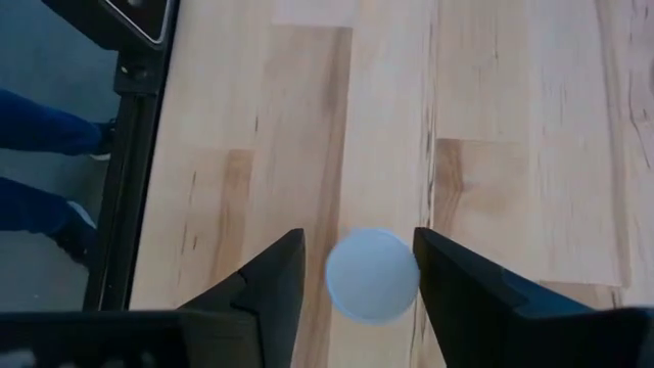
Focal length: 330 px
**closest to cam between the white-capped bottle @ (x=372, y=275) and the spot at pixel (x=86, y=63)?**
the white-capped bottle @ (x=372, y=275)

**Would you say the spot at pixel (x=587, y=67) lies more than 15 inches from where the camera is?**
nope

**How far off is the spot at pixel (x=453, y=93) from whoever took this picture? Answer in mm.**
163 millimeters

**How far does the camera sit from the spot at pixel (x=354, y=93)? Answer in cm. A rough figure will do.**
17 centimeters

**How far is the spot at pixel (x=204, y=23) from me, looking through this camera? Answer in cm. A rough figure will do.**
18 centimeters

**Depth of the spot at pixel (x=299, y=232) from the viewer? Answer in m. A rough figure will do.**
0.10 meters

